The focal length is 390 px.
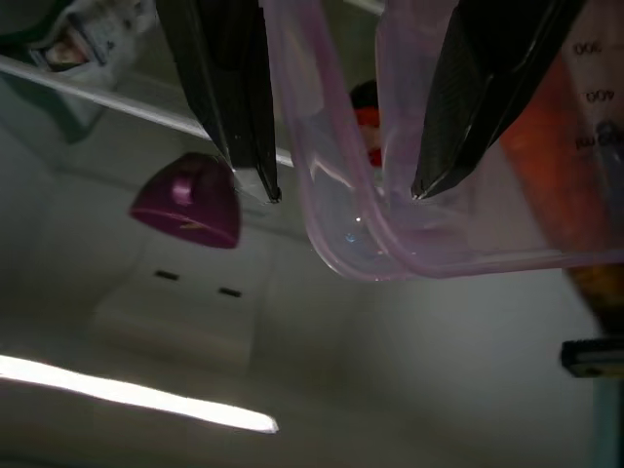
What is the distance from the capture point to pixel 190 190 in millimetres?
308

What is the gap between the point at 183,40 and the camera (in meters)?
0.062

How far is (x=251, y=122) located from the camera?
0.246 feet

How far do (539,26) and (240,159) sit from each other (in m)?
0.059

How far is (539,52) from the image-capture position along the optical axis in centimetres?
6.3

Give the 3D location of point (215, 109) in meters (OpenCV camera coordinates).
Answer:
(-0.018, -0.024, 0.071)

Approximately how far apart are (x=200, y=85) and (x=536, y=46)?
57 millimetres

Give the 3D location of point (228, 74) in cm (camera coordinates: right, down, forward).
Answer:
(-1.4, -2.9, 6.5)

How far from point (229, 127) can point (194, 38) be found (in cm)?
1.7

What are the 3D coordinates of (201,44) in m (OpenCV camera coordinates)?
(-0.018, -0.032, 0.061)

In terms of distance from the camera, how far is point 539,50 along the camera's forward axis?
0.206ft

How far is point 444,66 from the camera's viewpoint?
8.0cm

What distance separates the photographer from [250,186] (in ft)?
0.301

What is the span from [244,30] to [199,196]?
0.261 m

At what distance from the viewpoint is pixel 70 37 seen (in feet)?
0.897

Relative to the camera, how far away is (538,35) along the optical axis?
0.205 feet
